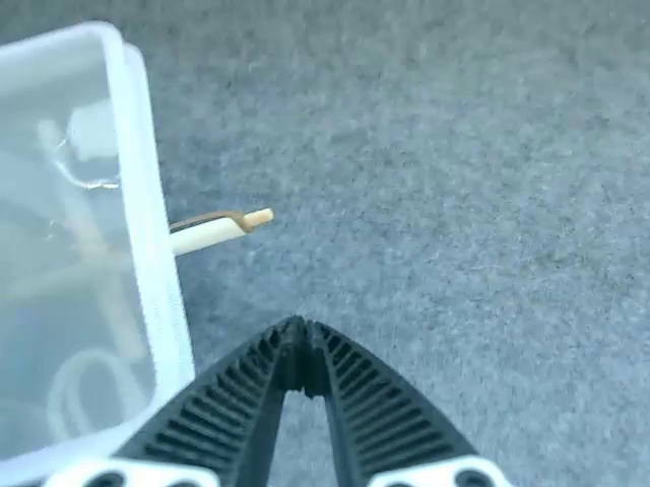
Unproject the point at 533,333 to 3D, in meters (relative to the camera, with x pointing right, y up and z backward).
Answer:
(0.100, -0.046, -0.234)

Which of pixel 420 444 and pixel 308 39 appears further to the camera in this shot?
pixel 308 39

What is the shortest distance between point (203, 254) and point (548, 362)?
183 mm

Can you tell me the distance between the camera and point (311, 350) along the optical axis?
11.6cm

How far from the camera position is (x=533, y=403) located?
0.223 metres

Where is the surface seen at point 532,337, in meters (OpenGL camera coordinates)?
(0.099, -0.047, -0.233)

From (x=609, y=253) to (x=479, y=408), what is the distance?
0.112 m

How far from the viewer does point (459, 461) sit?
0.255 feet

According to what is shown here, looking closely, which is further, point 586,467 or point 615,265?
point 615,265

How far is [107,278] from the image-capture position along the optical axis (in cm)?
23.1

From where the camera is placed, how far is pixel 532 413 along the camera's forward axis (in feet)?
0.728

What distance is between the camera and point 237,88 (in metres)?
0.271

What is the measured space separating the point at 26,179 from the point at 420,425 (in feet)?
0.818

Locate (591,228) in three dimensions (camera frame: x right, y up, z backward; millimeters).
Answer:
(140, 8, -253)

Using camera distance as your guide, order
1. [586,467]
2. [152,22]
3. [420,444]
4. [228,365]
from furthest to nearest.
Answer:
[152,22]
[586,467]
[228,365]
[420,444]

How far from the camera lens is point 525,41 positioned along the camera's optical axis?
293 millimetres

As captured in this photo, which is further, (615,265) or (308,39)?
(308,39)

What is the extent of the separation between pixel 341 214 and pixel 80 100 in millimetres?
163

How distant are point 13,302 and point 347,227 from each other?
17.0cm

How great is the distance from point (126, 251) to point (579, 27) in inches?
12.18

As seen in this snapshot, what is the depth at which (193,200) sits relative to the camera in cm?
24.7

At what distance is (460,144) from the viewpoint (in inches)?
10.50

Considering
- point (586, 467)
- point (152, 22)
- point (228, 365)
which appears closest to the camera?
point (228, 365)
